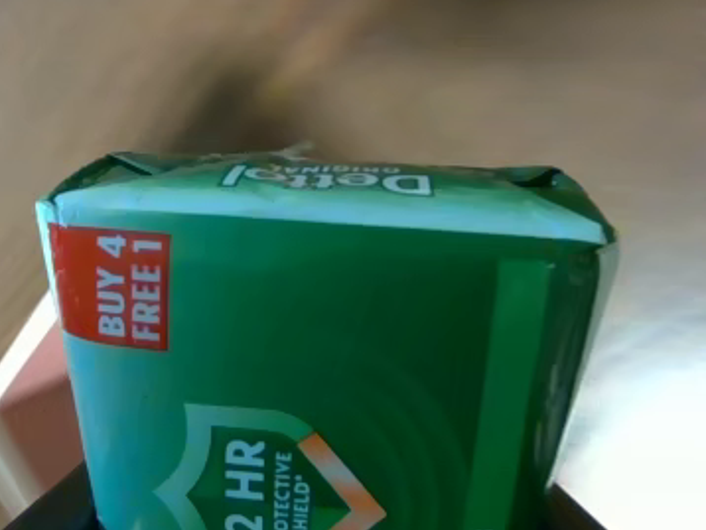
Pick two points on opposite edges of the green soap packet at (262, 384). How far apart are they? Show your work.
Physical span ≈ 4.9 cm
Edges: (74, 383), (575, 387)
Apparent span = √((575 − 74)² + (387 − 383)²) = 501 px
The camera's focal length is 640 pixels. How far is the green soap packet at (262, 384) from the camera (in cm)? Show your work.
Distance = focal length × physical span ÷ apparent span = 640 × 4.9 ÷ 501 = 6.3 cm
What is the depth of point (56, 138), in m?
0.39
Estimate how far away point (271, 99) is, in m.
0.30
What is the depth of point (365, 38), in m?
0.27
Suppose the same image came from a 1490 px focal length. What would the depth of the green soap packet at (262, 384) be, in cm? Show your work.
Distance = focal length × physical span ÷ apparent span = 1490 × 4.9 ÷ 501 = 14.6 cm
